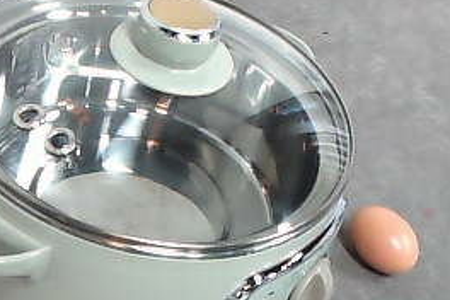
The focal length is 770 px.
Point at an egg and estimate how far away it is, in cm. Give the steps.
Position in the image: (380, 236)
Edges: (350, 240), (416, 240)
Size in the image = 416 - 350 = 66 px
Physical size: about 4.9 cm
Depth = focal length * physical size / size in the image = 770 * 4.9 / 66 = 57.2 cm
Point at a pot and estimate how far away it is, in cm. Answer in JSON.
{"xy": [130, 198], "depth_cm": 54.5}
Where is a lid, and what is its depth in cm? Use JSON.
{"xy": [157, 121], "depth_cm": 55.6}
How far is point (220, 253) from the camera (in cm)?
37.8
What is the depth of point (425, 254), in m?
0.618
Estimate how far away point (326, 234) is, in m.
0.438
